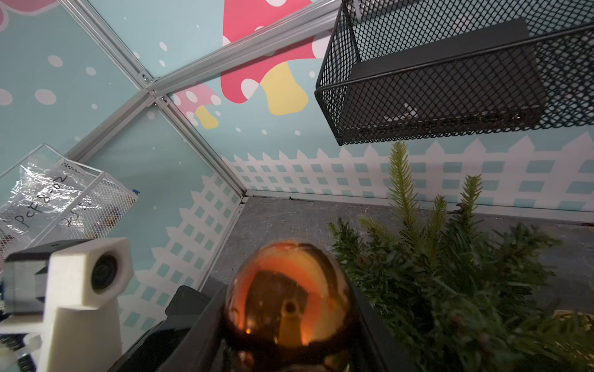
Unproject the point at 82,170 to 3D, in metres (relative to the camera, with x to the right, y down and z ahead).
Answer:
(-0.404, -0.027, 0.399)

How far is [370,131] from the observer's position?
234mm

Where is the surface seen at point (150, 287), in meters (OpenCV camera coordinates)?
(-0.402, 0.258, 0.597)

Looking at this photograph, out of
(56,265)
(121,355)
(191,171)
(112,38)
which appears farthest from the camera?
(191,171)

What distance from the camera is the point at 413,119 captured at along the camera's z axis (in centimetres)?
20.7

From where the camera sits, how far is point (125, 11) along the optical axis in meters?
0.437

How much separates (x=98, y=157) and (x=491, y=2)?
724 mm

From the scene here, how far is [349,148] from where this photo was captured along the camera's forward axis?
508 millimetres

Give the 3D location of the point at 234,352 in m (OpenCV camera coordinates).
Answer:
(-0.020, 0.049, 0.070)

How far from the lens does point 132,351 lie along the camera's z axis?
5.68 inches

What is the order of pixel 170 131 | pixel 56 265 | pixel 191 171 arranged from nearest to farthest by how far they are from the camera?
pixel 56 265 < pixel 170 131 < pixel 191 171

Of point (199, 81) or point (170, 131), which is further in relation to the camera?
point (170, 131)

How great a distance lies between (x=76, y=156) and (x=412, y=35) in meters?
0.647

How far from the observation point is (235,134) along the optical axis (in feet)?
2.043

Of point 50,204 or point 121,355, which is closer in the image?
point 121,355

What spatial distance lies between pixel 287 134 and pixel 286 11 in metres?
0.249

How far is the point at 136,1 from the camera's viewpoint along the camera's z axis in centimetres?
41.3

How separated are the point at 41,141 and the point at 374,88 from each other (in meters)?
0.607

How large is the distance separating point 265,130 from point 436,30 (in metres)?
0.391

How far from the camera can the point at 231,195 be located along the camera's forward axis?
828 millimetres

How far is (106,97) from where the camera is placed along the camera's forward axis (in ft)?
1.616

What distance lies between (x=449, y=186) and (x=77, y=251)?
1.910ft

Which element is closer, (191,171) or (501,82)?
(501,82)
